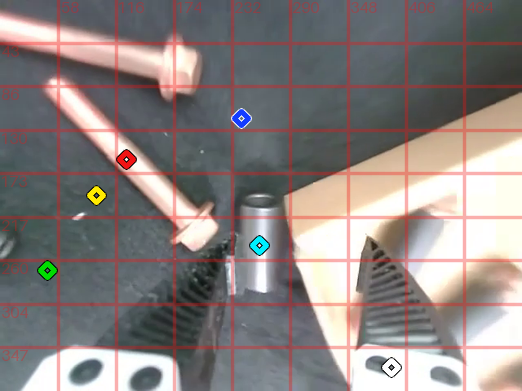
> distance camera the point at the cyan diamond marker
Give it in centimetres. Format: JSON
{"estimate_cm": 14.6}
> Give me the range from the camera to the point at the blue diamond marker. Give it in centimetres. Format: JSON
{"estimate_cm": 14.3}
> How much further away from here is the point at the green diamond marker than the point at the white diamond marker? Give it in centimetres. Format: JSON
{"estimate_cm": 9.1}
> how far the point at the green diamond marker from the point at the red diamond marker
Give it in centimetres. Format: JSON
{"estimate_cm": 7.1}
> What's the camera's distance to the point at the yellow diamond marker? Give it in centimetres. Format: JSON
{"estimate_cm": 15.4}
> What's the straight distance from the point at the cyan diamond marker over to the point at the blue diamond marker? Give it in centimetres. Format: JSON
{"estimate_cm": 5.1}
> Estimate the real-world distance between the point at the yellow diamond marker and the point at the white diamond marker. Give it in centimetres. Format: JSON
{"estimate_cm": 12.7}
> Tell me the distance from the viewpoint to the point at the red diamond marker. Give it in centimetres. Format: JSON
{"estimate_cm": 13.6}
